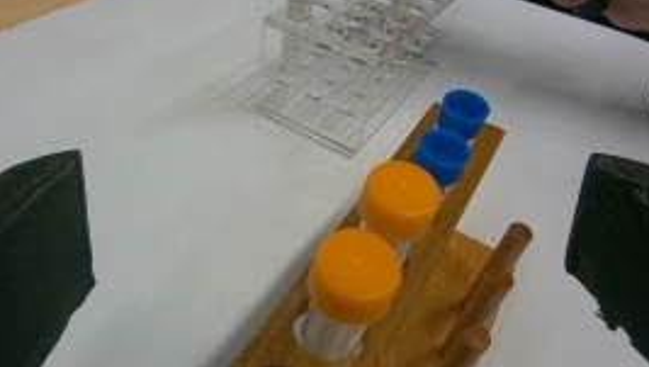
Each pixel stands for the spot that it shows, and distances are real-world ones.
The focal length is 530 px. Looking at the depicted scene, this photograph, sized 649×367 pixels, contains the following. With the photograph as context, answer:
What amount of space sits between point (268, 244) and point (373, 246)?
163 millimetres

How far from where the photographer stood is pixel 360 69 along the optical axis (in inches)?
12.53

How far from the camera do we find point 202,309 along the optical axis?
25.2cm

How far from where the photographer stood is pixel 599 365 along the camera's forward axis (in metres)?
0.27

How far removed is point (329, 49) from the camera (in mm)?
310

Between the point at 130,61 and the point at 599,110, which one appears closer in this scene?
the point at 130,61

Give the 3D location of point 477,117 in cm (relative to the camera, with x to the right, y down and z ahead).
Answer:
(5.2, -2.3, 18.6)

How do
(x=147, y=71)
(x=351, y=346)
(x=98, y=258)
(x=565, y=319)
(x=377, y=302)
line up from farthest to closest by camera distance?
(x=147, y=71)
(x=565, y=319)
(x=98, y=258)
(x=351, y=346)
(x=377, y=302)

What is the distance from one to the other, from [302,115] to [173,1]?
204mm

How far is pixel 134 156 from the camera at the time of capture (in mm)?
318

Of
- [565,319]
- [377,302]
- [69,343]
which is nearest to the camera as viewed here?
[377,302]

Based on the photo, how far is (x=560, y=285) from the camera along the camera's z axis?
298 millimetres

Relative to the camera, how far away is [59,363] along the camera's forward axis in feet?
0.72

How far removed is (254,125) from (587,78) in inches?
11.88

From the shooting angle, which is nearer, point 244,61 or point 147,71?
point 147,71

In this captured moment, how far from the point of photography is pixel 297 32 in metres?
0.32

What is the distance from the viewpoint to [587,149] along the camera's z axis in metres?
0.39

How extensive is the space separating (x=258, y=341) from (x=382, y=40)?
226 millimetres

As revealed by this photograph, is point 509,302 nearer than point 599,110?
Yes

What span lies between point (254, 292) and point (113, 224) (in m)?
0.09

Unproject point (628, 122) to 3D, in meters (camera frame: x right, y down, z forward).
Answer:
(0.236, -0.048, 0.429)

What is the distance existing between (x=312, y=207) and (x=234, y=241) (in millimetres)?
53

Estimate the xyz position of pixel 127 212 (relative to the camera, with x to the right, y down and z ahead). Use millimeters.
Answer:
(-110, 16, 286)
